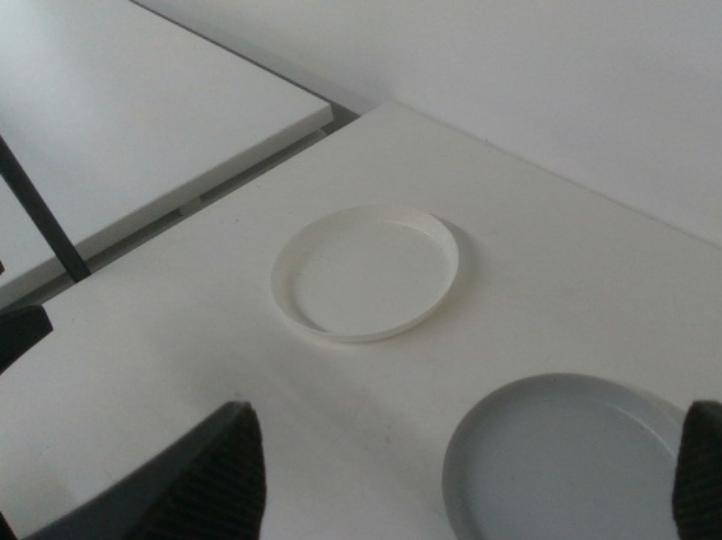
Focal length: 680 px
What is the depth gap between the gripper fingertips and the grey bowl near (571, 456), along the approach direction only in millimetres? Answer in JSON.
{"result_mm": 335}
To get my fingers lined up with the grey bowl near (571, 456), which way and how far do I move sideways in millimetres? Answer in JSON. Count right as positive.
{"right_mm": 97}
